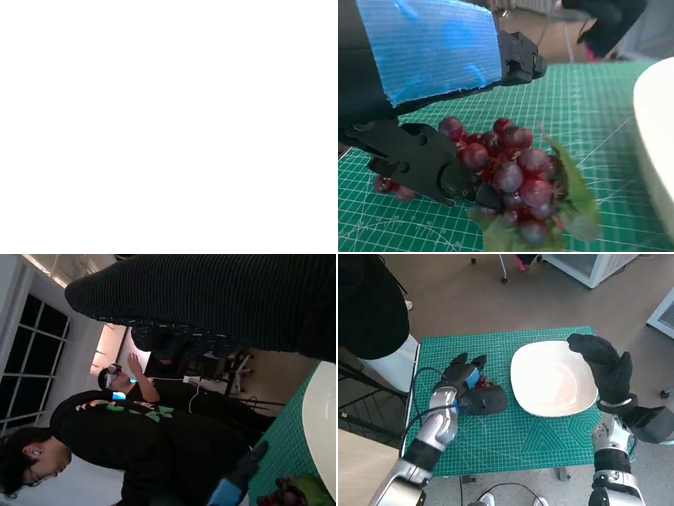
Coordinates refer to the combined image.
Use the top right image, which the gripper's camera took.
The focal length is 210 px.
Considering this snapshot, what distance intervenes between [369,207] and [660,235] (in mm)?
226

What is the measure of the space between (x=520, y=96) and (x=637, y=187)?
6.79 inches

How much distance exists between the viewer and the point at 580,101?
0.255 metres

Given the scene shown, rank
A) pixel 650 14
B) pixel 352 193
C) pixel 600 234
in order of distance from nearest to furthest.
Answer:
pixel 600 234
pixel 352 193
pixel 650 14

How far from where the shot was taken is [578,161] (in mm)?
187

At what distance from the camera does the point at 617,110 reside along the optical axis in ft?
0.764

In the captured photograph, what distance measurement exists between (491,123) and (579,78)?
150 mm

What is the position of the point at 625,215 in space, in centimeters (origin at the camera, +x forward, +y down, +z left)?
(14.6, 6.3, -8.6)

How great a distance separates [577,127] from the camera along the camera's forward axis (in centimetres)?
22.2

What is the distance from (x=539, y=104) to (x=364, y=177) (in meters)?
0.209

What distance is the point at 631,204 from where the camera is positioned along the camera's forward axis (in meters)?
0.151

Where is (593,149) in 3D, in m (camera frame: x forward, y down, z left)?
(0.196, 0.021, -0.084)

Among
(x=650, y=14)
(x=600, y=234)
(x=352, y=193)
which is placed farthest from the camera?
(x=650, y=14)

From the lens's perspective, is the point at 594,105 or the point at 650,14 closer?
the point at 594,105

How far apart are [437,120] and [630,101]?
0.784 ft

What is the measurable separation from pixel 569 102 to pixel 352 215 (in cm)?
25.0

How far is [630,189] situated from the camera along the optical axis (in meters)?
0.160

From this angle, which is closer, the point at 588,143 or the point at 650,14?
the point at 588,143

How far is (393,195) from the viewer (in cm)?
18.4

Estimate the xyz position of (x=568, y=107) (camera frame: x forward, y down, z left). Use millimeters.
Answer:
(249, -23, -76)

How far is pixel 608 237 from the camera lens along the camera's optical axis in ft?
0.448

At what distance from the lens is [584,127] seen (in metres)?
0.220
